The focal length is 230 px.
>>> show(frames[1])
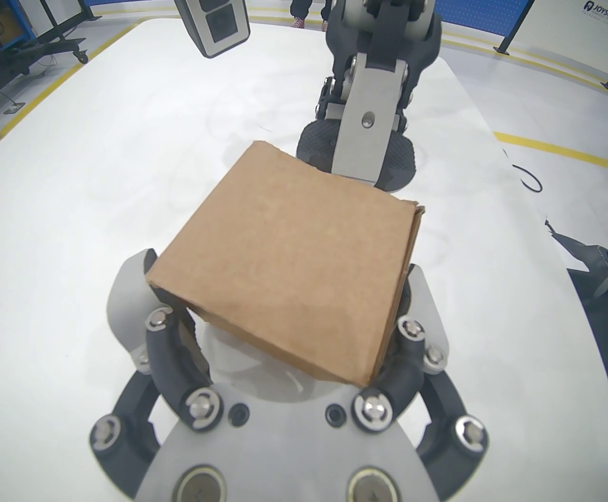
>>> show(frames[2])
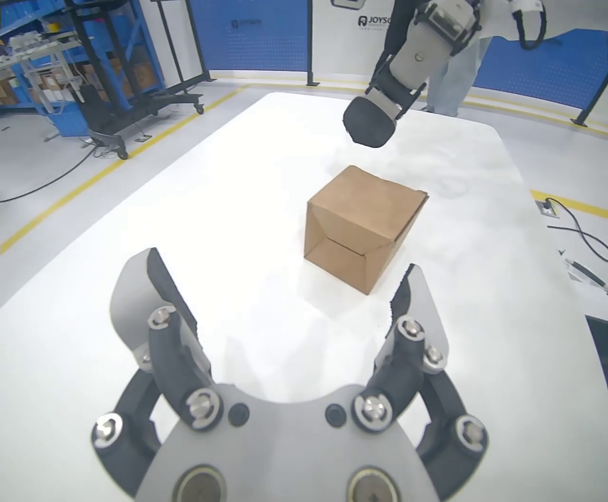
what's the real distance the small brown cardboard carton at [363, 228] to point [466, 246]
That's roughly 7.3 inches.

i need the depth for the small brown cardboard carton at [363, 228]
Somewhere near 7.2 inches.

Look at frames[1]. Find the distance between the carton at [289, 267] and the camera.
That's 3.2 inches.

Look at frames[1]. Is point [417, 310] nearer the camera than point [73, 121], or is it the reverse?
Point [417, 310] is nearer the lens.

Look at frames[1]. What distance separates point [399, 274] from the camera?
Approximately 3.5 inches.

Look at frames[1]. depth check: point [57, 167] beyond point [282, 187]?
yes

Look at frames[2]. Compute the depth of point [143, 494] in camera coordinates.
1.7 inches, roughly.

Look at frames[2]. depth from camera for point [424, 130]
Looks like 19.1 inches.

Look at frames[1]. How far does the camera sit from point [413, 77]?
It's roughly 3.9 inches from the lens.

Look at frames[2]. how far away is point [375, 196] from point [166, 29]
I'd say 132.3 inches.

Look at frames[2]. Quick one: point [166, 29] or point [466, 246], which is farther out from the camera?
That would be point [166, 29].

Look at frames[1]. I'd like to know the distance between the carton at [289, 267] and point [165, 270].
approx 1.8 inches

